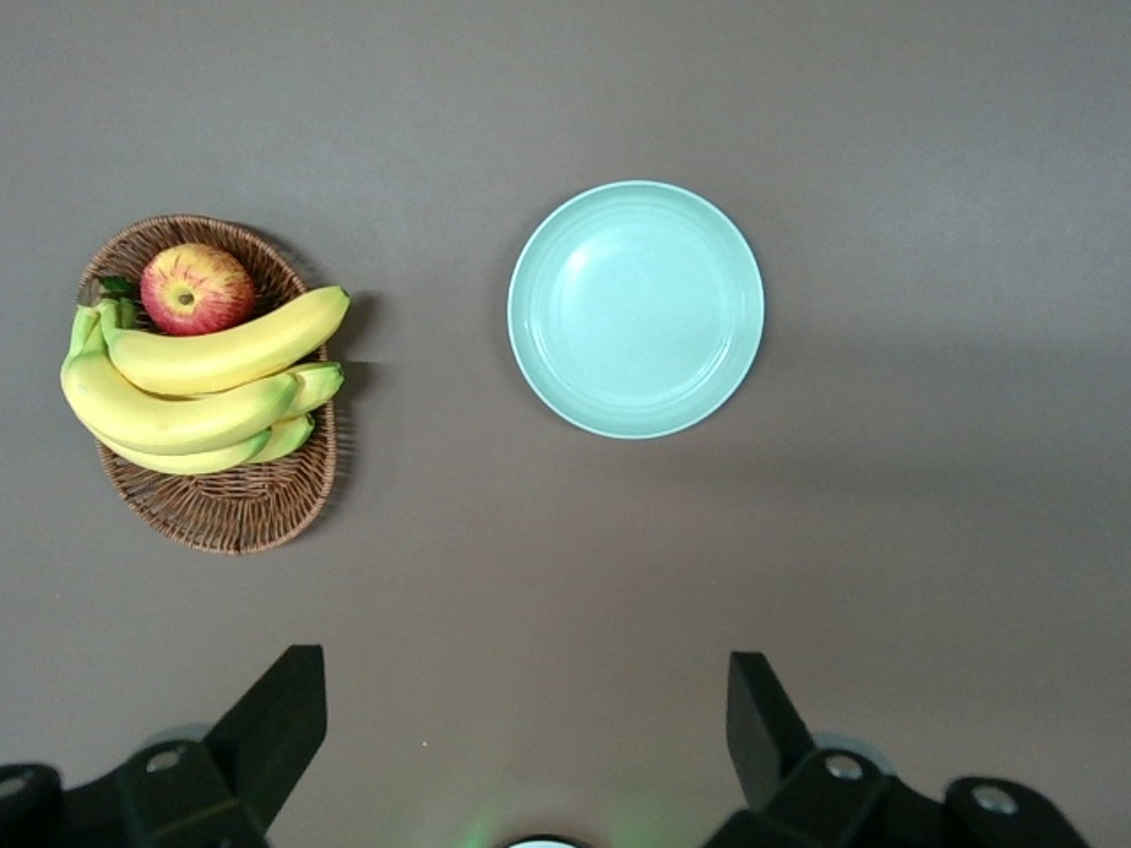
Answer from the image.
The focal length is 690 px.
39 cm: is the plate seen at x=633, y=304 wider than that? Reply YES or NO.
NO
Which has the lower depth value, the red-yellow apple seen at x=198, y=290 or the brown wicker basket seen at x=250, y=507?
the red-yellow apple
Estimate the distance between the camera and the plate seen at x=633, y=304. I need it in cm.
about 55.1 cm
